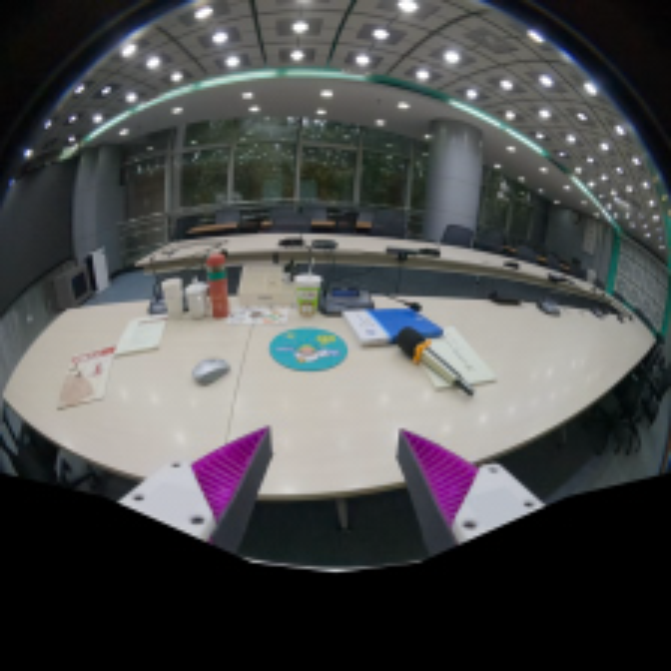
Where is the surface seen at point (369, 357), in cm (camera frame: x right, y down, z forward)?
(9.3, 6.4, 71.3)

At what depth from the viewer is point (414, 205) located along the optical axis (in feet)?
18.09

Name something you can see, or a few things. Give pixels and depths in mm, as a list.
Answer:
- round teal mat [310, 351]: 719 mm
- pale table [331, 420]: 507 mm
- small grey mouse [211, 372]: 566 mm

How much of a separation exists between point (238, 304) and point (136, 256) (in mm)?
5285

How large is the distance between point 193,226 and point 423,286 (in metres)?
4.15

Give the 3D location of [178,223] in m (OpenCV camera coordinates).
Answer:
(-2.788, -1.970, 3.703)

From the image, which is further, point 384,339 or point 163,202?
point 163,202

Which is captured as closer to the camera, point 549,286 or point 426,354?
point 426,354

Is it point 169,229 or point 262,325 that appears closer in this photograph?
point 262,325

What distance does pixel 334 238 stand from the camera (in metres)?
2.49

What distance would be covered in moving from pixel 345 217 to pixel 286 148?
286.1cm

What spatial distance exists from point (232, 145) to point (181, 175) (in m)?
1.23

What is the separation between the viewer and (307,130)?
4.17 m

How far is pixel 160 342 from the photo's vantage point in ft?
2.28

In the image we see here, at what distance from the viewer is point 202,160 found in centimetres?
390.8

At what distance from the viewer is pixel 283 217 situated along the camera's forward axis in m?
2.94

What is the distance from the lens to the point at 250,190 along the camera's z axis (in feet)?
14.99

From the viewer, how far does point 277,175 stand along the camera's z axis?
455.4cm
